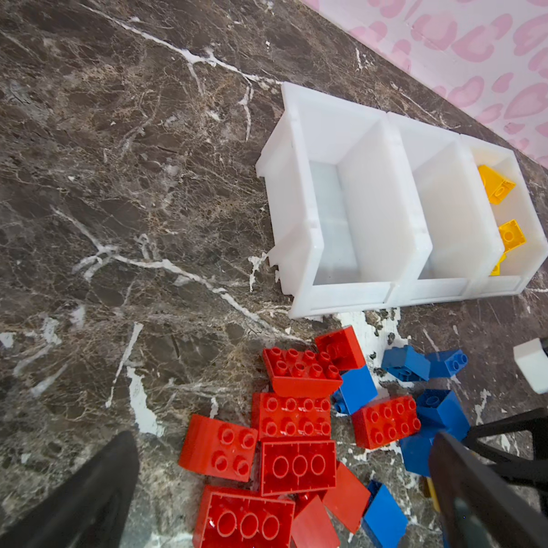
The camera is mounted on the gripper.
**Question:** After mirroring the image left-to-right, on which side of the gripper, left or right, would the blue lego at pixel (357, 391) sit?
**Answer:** Left

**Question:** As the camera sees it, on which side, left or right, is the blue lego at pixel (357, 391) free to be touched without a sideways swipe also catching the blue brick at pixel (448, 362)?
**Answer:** Left

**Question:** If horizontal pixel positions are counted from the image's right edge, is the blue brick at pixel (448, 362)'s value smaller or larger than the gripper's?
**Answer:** Smaller

